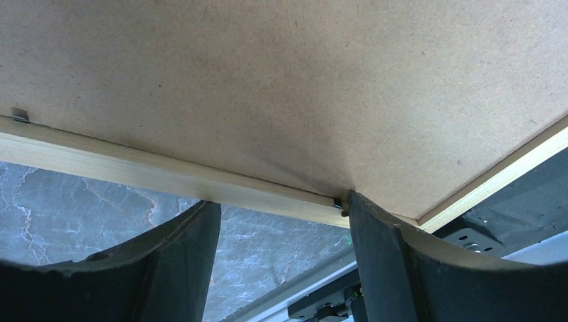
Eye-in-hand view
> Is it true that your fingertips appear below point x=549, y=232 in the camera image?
no
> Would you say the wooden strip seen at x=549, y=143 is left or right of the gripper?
right
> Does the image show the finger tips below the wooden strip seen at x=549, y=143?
yes
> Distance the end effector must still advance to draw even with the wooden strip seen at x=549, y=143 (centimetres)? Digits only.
0.7
